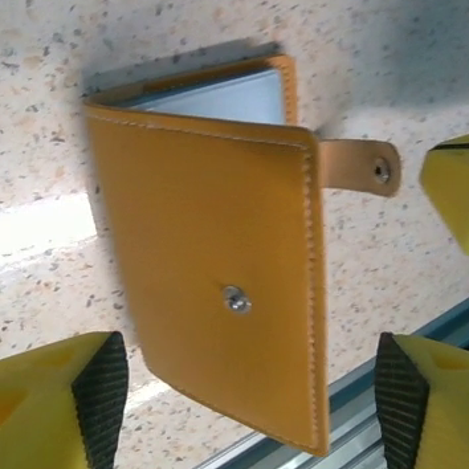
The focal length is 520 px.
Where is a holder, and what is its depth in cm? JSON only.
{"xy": [217, 277], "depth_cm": 14.6}
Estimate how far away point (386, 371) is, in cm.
8.6
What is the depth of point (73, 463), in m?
0.068
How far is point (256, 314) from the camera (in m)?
0.143
